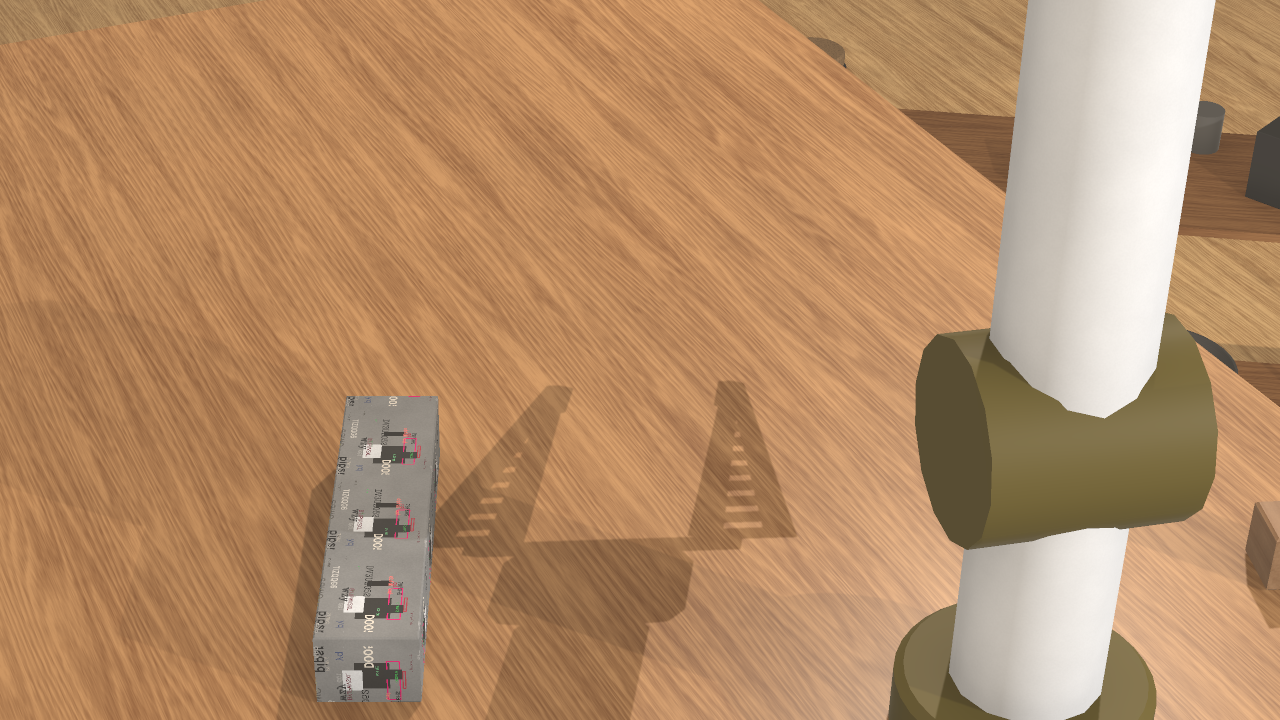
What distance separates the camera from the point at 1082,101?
31.70 inches

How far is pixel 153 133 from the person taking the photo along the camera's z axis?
4.795 ft

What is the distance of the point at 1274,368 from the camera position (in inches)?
110.68

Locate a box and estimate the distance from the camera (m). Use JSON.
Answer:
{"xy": [379, 552], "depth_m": 1.038}

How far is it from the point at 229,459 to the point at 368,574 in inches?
6.62

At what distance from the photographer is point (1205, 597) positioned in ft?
3.554

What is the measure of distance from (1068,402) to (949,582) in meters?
0.240

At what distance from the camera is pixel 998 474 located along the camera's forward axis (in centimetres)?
86.4

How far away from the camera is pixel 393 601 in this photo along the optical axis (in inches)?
39.71

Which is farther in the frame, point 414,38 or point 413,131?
point 414,38

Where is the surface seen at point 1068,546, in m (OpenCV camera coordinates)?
(0.170, 0.074, 0.904)

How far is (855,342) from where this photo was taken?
4.160 ft

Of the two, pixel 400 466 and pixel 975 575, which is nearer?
pixel 975 575

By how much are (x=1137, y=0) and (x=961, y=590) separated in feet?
0.921

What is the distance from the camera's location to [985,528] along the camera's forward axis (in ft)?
2.879

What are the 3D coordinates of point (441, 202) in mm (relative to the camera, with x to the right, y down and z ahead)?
(-121, -96, 1393)

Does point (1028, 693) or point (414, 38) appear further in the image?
point (414, 38)

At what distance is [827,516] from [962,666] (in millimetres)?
182
